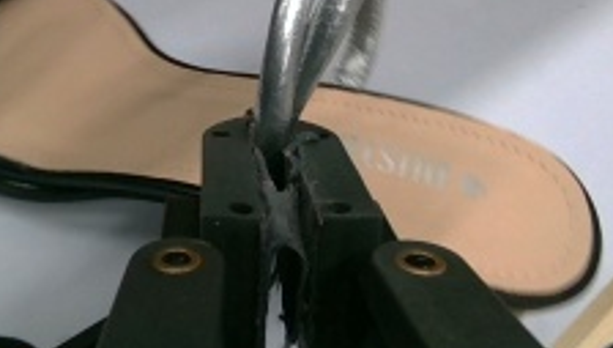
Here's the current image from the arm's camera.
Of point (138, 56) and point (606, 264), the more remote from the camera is point (606, 264).
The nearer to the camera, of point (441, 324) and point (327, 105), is point (441, 324).
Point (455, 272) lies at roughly 3.0 inches from the camera.
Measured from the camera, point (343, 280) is 3.3 inches away.
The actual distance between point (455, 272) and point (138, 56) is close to 5.5 inches.
